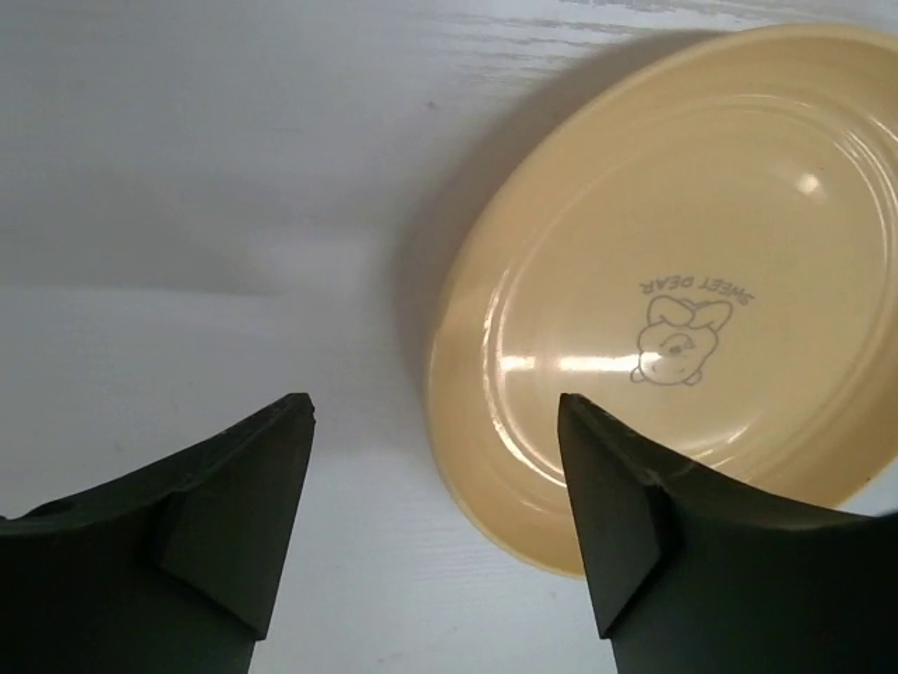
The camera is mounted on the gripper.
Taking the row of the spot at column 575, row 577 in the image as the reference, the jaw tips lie above it.
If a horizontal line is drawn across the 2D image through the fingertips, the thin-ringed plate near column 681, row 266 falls above it.
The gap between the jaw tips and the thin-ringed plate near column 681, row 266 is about 9.9 cm.
